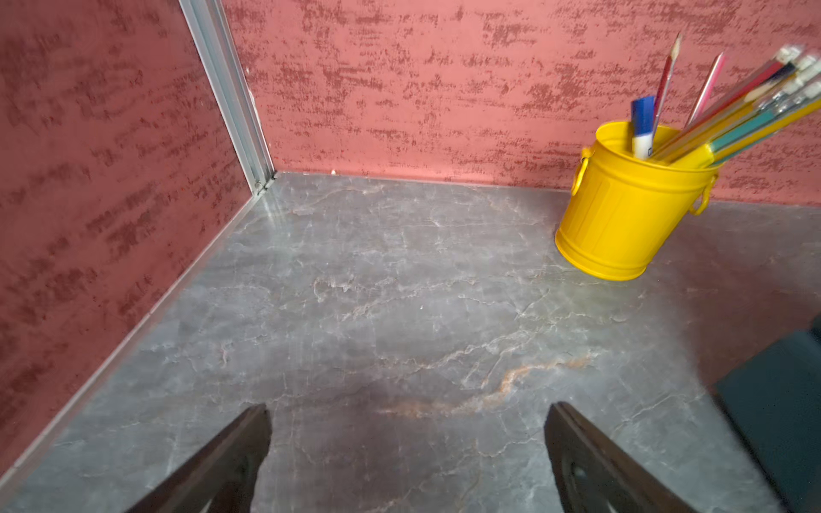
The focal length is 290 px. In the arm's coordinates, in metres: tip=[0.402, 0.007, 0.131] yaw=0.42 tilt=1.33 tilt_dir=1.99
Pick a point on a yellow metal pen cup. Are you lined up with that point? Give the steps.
Yellow metal pen cup: at (631, 200)
Spot straight below the gripper: (404, 503)
Error right in the image ≈ 0.189 m
Error up in the image ≈ 0.173 m
Image right, in the arm's axes = (cos(yaw), sin(yaw)) = (cos(0.42), sin(0.42)) = (0.913, 0.408)
Image up, in the arm's axes = (-sin(yaw), cos(yaw)) = (-0.408, 0.913)
Move = error right × image right + error up × image up = 0.189 × (0.913, 0.408) + 0.173 × (-0.408, 0.913) = (0.102, 0.235) m
Goal = tip + move = (0.402, 0.007) + (0.102, 0.235) = (0.504, 0.242) m
Length of the move = √(0.102² + 0.235²) = 0.256 m
Lined up (within 0.02 m)? 0.256 ≥ 0.02, so no
